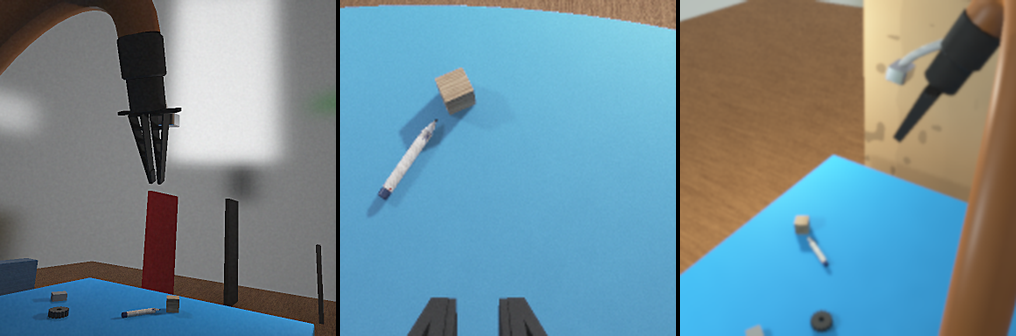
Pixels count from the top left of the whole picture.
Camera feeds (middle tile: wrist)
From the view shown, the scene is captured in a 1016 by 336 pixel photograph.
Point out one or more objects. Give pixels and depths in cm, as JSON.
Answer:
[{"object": "block", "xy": [456, 90], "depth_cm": 39.0}, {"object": "pen", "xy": [406, 161], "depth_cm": 38.8}]

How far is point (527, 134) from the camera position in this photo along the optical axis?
40.8cm

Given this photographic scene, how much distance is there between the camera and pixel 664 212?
15.15 inches

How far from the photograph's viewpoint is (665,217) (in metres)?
0.383

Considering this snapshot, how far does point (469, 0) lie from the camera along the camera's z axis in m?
1.474

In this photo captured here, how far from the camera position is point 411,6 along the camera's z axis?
0.459 metres
